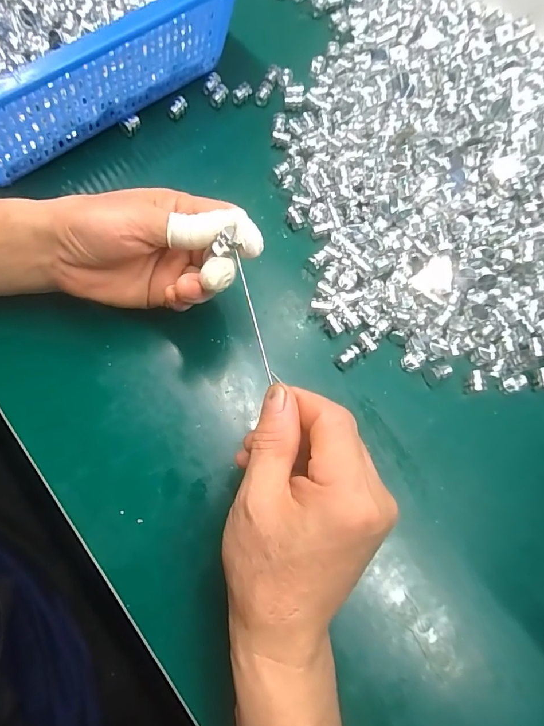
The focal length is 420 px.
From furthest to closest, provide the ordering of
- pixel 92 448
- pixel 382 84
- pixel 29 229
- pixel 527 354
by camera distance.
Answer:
pixel 382 84 → pixel 527 354 → pixel 92 448 → pixel 29 229

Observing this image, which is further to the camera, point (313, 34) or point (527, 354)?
point (313, 34)

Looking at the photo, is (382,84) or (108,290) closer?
(108,290)

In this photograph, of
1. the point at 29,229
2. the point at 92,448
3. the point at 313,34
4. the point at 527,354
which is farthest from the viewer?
the point at 313,34

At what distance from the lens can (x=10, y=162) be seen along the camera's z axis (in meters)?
0.323

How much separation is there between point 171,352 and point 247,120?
23.9cm

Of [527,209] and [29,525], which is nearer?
[527,209]

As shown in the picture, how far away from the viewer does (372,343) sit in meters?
0.322

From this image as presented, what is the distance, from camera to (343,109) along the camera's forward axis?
398 mm

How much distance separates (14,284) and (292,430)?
21.3cm

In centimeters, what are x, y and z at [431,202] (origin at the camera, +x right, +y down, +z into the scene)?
(11.8, -12.0, 34.7)

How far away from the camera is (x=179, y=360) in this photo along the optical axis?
0.315 meters

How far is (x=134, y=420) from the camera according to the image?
29.2 cm

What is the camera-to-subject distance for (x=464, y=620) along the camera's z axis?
0.911 ft

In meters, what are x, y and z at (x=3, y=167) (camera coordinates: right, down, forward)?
(-0.215, -0.153, 0.322)

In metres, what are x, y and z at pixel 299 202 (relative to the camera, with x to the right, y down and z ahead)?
(0.019, -0.130, 0.363)

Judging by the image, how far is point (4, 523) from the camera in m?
0.430

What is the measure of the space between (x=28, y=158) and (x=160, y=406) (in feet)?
0.761

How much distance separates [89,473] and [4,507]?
0.263 m

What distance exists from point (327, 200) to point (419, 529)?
0.852 feet

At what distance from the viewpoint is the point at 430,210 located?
0.345m

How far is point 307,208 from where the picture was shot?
1.191 ft

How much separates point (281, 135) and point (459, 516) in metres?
0.339
